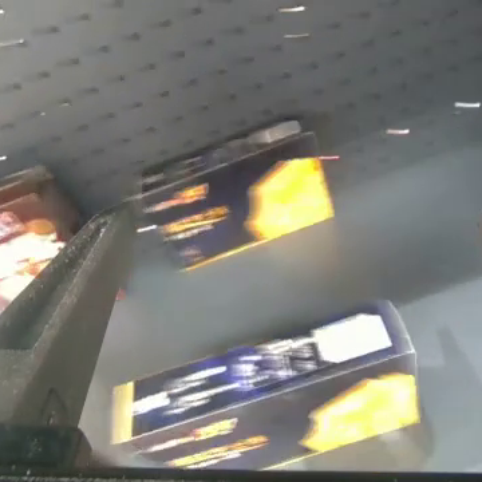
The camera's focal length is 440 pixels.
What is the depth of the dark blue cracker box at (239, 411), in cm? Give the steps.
True span: about 17.1 cm
Edges: (123, 448), (413, 357)
Span in pixels = sqrt((413 - 123)^2 + (448 - 357)^2) = 304 px
Distance from the camera = focal length * true span / span in pixels = 440 * 17.1 / 304 = 24.8 cm
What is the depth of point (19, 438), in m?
0.06
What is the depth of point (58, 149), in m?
0.37
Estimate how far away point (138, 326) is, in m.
0.42
